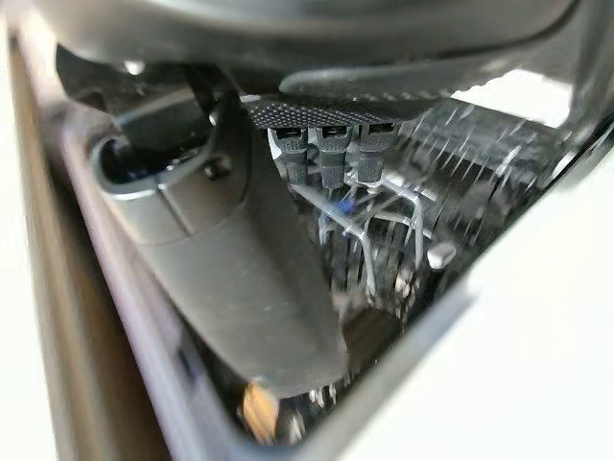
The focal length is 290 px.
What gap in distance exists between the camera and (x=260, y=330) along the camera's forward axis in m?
0.075

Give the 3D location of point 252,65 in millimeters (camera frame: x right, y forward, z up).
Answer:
(-9, 50, 30)

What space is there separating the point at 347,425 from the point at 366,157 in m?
0.122

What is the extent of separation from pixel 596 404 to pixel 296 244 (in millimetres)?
167

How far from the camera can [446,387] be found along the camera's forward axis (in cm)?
13.9

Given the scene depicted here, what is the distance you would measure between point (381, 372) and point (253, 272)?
4.15 inches

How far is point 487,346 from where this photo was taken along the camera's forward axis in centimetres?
15.4

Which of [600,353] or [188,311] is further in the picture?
[600,353]

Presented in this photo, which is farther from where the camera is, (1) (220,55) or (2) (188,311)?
(2) (188,311)

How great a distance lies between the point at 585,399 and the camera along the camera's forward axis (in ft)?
0.441

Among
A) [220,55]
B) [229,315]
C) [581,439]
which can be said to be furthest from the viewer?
[581,439]

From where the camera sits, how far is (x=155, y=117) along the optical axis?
52 mm

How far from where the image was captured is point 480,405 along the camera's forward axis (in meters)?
0.134

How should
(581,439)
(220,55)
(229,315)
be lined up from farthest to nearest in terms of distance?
(581,439) → (229,315) → (220,55)

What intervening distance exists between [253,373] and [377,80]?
84 millimetres

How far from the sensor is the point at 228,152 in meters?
0.053

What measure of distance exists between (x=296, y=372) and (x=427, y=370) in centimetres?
8.7

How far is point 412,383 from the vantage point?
0.140m

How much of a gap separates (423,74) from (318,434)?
0.405 ft

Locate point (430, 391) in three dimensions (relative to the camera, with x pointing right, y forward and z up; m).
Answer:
(0.059, 0.138, -0.072)

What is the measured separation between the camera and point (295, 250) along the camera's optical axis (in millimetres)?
75

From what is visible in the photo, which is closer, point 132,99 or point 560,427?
point 132,99

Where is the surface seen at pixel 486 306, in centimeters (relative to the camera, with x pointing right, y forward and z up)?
(10.6, 17.1, -3.9)
